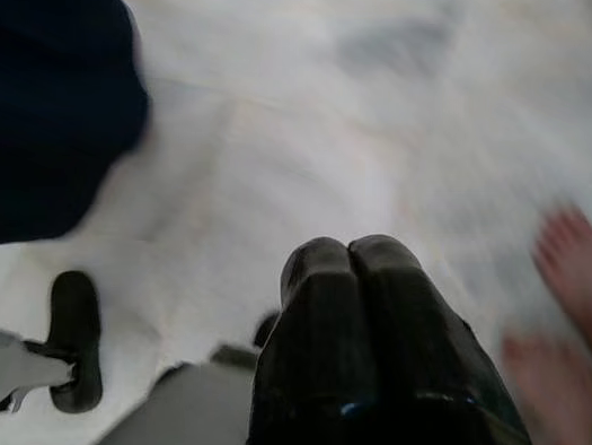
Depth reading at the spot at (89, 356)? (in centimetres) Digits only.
60.7
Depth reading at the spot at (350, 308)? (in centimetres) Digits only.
6.5
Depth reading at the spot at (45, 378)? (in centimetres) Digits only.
51.5
